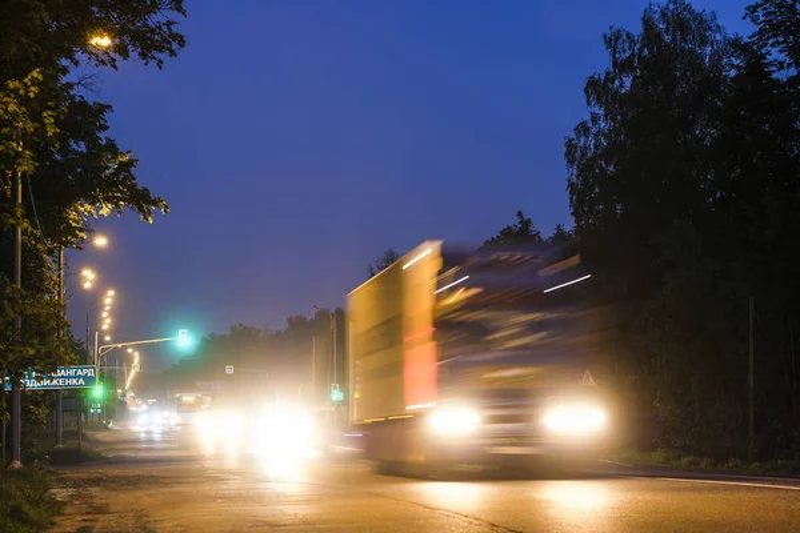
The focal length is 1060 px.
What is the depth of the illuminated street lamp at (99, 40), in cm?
1462.1
